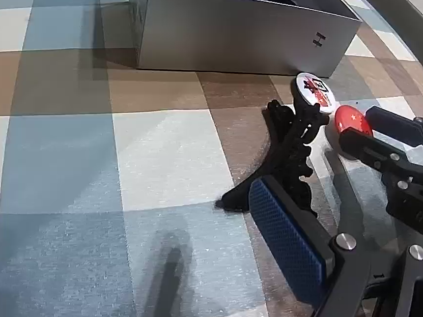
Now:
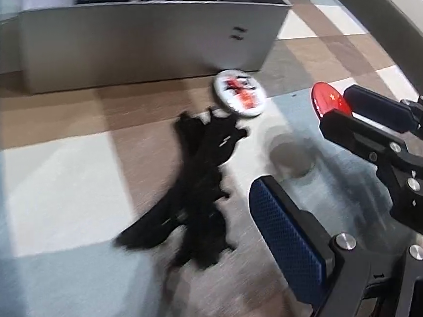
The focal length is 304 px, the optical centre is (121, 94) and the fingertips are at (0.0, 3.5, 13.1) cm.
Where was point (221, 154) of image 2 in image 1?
[307, 136]
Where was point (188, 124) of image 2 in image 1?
[279, 111]
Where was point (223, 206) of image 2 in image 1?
[305, 181]
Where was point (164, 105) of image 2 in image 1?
[255, 94]
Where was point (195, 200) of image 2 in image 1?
[284, 174]
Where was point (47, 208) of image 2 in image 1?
[155, 169]
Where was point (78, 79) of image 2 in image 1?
[181, 61]
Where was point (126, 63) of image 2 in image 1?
[225, 53]
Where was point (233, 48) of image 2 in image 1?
[312, 53]
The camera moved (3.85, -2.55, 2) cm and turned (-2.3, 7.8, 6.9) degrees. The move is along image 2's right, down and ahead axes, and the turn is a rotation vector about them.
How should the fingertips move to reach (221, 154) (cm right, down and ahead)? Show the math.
Match in image 1: (307, 136)
Lens distortion: noticeable, but triangulation still works here
With the camera's turn undone = (307, 136) rotated by (2.3, -7.8, -6.9) degrees = (256, 103)
Disparity in y = 103 - 154 = -51 px
Pixels from centre = 103 - 94 = 9 px
Depth = (focal length × move down - pixels from centre × move ahead) / disparity = (304 × (-2.55) - 9 × 2) / (-51) = (-775.2 - 18) / (-51) = -793.2 / (-51) = 15.6 cm
Right of the camera ≈ 5.4 cm
Down from the camera ≈ 3.2 cm
Offset = (right, down, depth) - fingertips = (5.4, 3.2, 15.6) - (0.0, 3.5, 13.1) = (5.4, -0.3, 2.5) cm
Would the fingertips close on that exact spot? no
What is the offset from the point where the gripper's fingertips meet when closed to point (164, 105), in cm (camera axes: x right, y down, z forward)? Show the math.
Match in image 1: (255, 94)
Lens distortion: too large to triangulate
Depth ≈ 19.6 cm
Right of the camera = (x - centre x) × depth / focal length = (164 - 121) × 19.6 / 304 = 2.8 cm
Down from the camera = (y - centre y) × depth / focal length = (105 - 94) × 19.6 / 304 = 0.7 cm
Offset = (right, down, depth) - fingertips = (2.8, 0.7, 19.6) - (0.0, 3.5, 13.1) = (2.8, -2.8, 6.5) cm
Would the fingertips close on that exact spot? no
